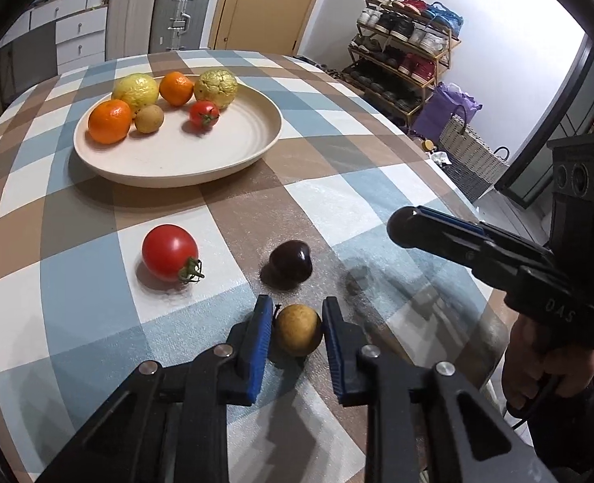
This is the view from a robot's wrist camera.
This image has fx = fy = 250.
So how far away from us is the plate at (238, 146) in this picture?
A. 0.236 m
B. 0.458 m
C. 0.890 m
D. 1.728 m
A
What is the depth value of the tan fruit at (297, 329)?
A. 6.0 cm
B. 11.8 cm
B
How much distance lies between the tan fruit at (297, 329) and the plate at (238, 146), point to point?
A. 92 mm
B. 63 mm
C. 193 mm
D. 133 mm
C
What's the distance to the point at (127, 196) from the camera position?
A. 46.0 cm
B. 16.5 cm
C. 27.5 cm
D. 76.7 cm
B
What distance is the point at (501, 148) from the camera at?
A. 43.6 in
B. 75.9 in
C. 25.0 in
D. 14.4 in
A
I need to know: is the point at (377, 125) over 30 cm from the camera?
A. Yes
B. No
A
